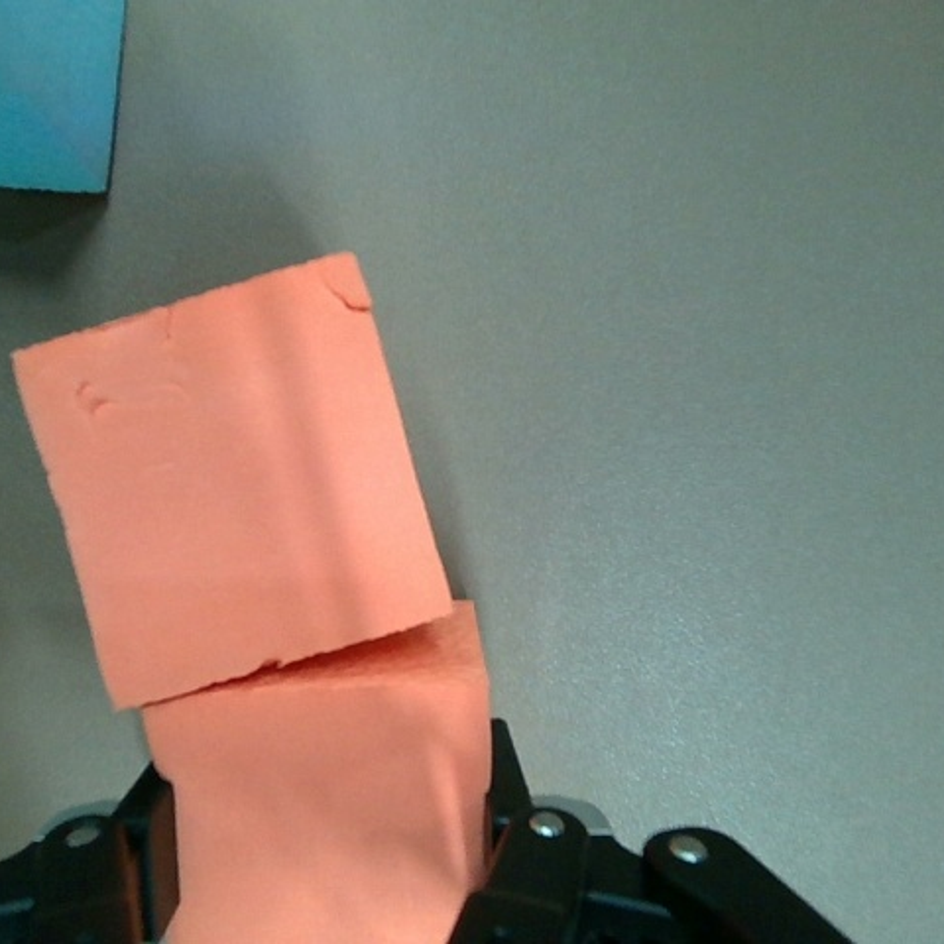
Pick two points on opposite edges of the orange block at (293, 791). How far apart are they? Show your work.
Actual size ≈ 5.1 cm
Edge pixels: (178, 805), (488, 768)
Apparent size = √((488 − 178)² + (805 − 768)²) = 312 px
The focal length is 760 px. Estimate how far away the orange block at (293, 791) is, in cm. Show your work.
Distance = focal length × actual size / apparent size = 760 × 5.1 / 312 = 12.4 cm
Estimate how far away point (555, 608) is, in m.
0.182
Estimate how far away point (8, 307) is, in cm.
18.0
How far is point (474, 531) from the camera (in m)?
0.181
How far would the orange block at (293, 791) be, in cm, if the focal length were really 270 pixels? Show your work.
Distance = focal length × actual size / apparent size = 270 × 5.1 / 312 = 4.4 cm
